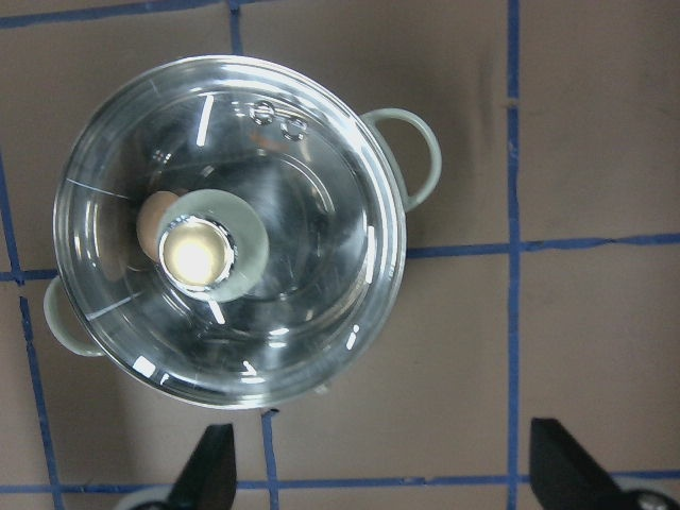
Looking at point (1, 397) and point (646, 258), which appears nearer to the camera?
point (646, 258)

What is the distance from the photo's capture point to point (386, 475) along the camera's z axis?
1.649 feet

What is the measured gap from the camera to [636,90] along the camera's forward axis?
1.395ft

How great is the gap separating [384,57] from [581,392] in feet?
1.195

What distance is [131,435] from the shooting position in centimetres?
51.3

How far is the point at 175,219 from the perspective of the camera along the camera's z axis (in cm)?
27.5

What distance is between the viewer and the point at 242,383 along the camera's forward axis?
0.360 meters

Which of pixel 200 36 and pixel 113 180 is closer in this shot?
pixel 113 180

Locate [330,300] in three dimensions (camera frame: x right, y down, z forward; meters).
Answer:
(-0.009, 0.036, 0.397)

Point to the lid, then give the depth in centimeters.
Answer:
(319, 190), 39.1 centimeters

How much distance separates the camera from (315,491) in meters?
0.511

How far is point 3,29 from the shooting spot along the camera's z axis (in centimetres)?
44.8

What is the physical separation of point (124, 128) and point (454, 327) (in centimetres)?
32.8

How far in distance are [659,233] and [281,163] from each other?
343 mm

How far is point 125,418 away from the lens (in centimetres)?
51.0

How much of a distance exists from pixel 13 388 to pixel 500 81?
1.863 feet

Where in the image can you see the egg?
(149, 219)

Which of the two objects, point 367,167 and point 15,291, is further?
point 15,291

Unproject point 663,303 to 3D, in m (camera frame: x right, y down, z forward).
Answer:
(0.297, 0.045, 0.456)
